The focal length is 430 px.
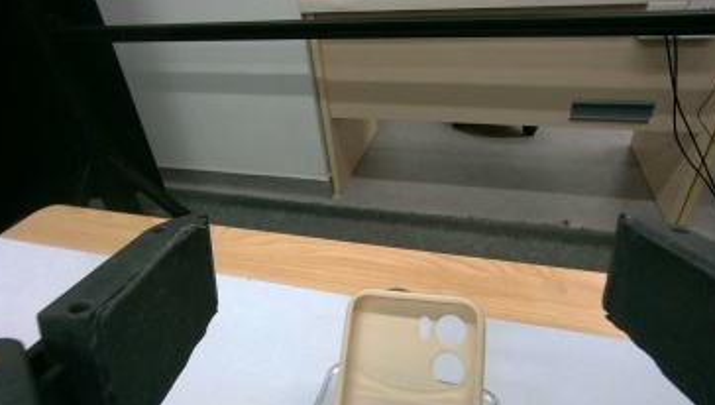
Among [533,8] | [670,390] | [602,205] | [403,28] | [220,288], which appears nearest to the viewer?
[670,390]

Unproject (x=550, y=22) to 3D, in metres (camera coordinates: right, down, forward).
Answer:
(0.392, -0.364, 0.847)

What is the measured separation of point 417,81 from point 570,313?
1.085 metres

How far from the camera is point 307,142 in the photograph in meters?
1.592

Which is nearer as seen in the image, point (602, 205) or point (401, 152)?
point (602, 205)

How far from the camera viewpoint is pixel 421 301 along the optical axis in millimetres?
252

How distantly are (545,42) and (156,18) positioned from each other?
1240 millimetres

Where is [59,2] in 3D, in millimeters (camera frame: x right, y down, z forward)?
(-847, -569, 1231)

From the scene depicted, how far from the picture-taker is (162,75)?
160.6cm

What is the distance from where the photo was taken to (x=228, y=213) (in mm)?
1701

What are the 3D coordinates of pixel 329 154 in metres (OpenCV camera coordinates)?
(-0.105, -0.181, 1.607)

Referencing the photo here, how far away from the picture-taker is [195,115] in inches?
65.46

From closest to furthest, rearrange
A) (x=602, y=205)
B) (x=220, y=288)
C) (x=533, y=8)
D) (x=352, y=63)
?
(x=220, y=288) < (x=533, y=8) < (x=352, y=63) < (x=602, y=205)

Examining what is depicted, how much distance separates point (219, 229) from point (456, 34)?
26.38 inches

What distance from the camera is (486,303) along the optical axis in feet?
1.316

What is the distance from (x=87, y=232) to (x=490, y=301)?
514 mm

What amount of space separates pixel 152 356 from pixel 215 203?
1.776 metres

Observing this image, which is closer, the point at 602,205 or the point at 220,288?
the point at 220,288

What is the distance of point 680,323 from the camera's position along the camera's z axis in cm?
7.3

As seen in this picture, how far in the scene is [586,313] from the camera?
0.379 m

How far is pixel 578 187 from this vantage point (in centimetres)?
159.8

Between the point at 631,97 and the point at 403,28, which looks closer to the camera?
the point at 403,28

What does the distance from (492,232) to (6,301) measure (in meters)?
1.290
